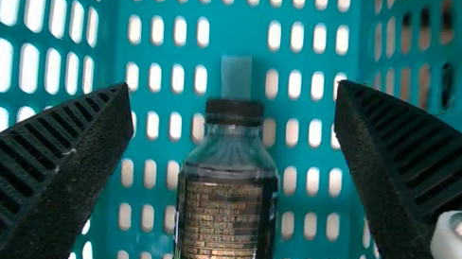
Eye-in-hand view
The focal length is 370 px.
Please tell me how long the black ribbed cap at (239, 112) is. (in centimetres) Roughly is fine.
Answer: About 4 centimetres
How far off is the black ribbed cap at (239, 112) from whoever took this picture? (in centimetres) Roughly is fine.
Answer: About 25 centimetres
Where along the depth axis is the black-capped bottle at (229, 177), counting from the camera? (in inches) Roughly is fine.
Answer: About 9 inches
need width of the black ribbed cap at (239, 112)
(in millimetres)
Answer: About 16 millimetres
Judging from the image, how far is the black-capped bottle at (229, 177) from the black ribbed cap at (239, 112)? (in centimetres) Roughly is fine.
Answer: About 4 centimetres
